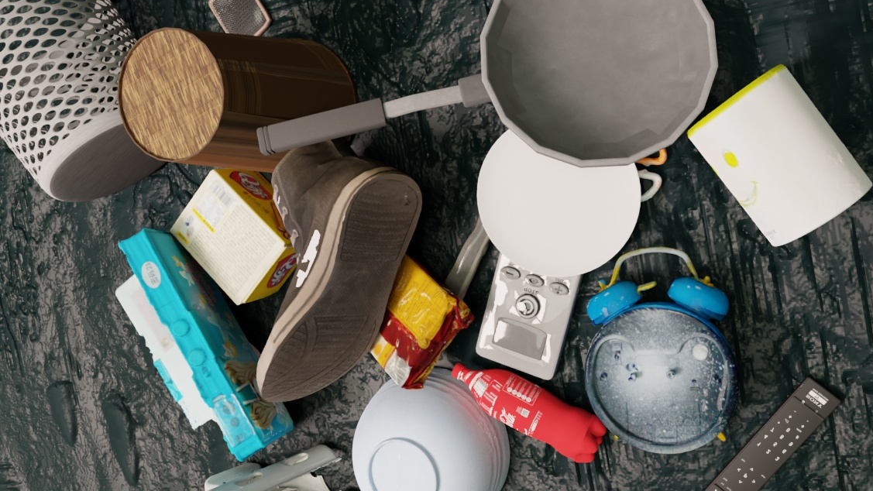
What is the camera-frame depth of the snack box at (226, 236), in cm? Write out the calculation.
Opposite edges: (200, 185), (286, 281)
Physical span across the view: about 12.3 cm
Apparent span = sqrt((286 - 200)^2 + (281 - 185)^2) = 129 px
Focal length: about 710 px
Distance = focal length * physical span / apparent span = 710 * 12.3 / 129 = 67.7 cm
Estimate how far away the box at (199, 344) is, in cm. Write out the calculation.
Opposite edges: (144, 228), (265, 447)
Physical span across the view: about 24.6 cm
Apparent span = sqrt((265 - 144)^2 + (447 - 228)^2) = 250 px
Distance = focal length * physical span / apparent span = 710 * 24.6 / 250 = 69.9 cm
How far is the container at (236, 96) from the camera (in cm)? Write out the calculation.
Opposite edges: (119, 81), (356, 102)
Physical span across the view: about 20.4 cm
Apparent span = sqrt((356 - 119)^2 + (102 - 81)^2) = 238 px
Distance = focal length * physical span / apparent span = 710 * 20.4 / 238 = 60.9 cm
